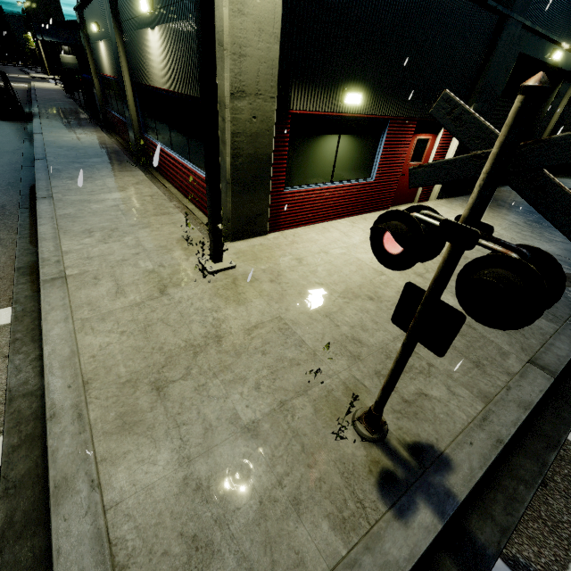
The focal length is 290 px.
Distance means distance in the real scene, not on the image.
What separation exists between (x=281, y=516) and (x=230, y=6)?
6.09 meters

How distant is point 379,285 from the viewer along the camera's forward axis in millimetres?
5285

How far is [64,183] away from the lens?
317 inches

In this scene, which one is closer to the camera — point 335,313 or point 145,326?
point 145,326

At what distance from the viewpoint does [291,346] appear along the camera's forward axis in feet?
12.6

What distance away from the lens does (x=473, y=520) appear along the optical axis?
258cm

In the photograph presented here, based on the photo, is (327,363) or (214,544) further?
(327,363)

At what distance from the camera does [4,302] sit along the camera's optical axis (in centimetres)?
437

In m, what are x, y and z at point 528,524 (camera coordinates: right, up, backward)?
(2.26, -2.22, -2.66)

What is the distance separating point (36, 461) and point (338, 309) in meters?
3.91

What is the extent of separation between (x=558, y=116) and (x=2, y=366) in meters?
20.0

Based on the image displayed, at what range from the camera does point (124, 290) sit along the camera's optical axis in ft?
14.6

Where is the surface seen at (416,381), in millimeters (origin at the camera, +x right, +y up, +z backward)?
(1626, -1193, -3553)

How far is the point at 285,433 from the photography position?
2.87m

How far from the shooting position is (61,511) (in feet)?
7.17

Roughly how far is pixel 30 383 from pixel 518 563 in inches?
201

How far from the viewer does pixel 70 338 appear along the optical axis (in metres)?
3.55

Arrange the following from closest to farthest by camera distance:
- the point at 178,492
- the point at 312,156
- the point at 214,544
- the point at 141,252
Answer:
the point at 214,544
the point at 178,492
the point at 141,252
the point at 312,156

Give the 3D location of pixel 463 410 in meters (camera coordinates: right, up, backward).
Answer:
(2.04, -1.44, -3.27)

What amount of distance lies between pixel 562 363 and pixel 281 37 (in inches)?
261

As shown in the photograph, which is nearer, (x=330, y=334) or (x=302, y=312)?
(x=330, y=334)

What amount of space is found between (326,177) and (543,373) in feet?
18.6

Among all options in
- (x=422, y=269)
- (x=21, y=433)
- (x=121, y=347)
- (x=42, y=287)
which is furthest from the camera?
(x=422, y=269)
